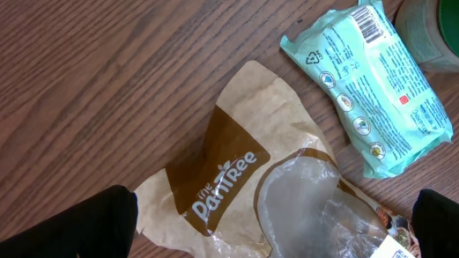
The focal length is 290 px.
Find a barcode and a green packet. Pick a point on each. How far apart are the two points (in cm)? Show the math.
Barcode: pixel (372, 32), depth ≈ 20.1 cm
Green packet: pixel (351, 53), depth ≈ 19.8 cm
Offset in the image plane ≈ 2.2 cm
Depth offset = 20.1 − 19.8 = 0.3 cm
Straight-line distance = √(offset in the image plane² + depth offset²) = √(2.2² + 0.3²) = 2.2 cm
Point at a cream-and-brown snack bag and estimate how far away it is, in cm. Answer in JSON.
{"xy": [262, 202], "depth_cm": 21.0}
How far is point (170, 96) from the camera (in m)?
0.224
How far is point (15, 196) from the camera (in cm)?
22.8
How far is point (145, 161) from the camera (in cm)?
22.8
